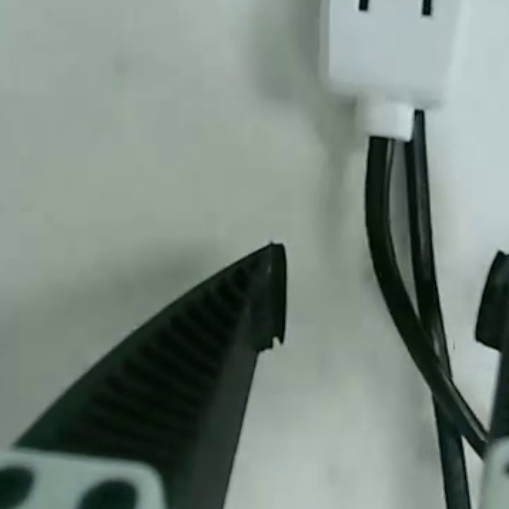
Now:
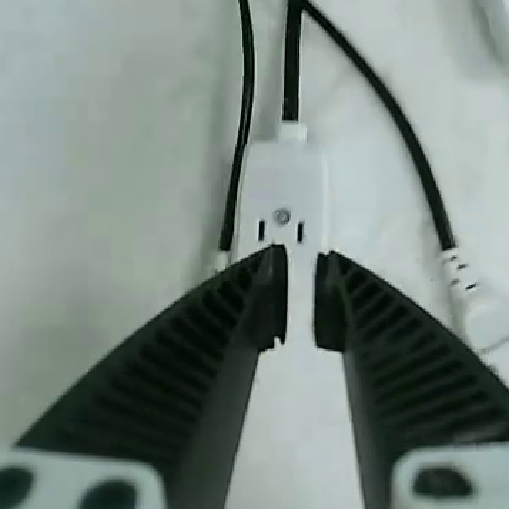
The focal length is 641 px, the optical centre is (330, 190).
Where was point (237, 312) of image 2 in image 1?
on the gripper
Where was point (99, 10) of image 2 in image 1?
out of view
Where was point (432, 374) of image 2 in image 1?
on the gripper
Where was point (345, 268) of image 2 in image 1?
on the gripper
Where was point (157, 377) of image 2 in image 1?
on the gripper
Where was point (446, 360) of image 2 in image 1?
on the gripper
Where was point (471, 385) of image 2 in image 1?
on the gripper
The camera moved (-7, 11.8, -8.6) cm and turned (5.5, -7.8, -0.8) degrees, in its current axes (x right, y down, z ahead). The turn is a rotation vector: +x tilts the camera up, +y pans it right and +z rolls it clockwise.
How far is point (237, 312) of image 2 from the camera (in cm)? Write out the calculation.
In image 1: it moves with the camera, so can't triangulate
Depth ≈ 11.4 cm
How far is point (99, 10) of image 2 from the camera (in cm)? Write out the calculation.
In image 1: out of view, so can't triangulate
Depth ≈ 22.7 cm
